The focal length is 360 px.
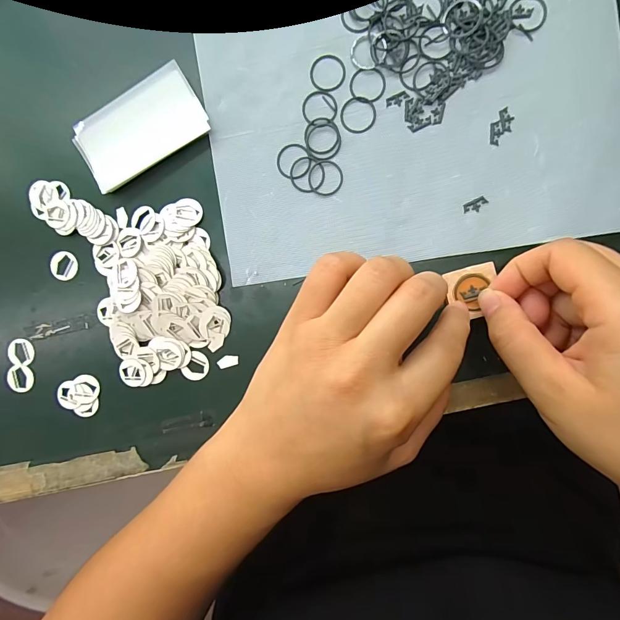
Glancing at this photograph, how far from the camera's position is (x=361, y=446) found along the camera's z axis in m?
0.146

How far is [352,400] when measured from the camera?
0.142 m

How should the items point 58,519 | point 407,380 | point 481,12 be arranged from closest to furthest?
point 407,380 < point 481,12 < point 58,519

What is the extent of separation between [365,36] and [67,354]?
269mm

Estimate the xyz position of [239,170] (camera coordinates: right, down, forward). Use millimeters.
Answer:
(-43, -85, 219)

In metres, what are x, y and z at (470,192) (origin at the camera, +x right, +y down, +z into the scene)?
(0.093, -0.067, 0.208)

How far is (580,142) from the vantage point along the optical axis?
20.0cm

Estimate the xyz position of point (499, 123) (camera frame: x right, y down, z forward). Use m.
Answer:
(0.107, -0.106, 0.205)

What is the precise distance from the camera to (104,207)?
22.7cm

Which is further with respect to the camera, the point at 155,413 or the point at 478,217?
the point at 155,413

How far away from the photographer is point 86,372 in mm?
234

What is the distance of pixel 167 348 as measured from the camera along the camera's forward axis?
0.735ft

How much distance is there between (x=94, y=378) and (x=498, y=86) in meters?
0.302

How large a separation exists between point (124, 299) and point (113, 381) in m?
0.055

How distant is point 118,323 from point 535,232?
0.824 feet

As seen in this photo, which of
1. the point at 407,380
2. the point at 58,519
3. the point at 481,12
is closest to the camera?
the point at 407,380

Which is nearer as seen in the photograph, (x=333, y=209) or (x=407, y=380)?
(x=407, y=380)

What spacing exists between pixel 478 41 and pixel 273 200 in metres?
0.145

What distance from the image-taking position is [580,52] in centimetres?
19.9

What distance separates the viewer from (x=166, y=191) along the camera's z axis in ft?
0.734

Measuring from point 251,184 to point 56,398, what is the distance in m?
0.186

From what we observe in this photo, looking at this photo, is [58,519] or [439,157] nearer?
[439,157]

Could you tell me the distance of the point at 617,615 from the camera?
0.180 m
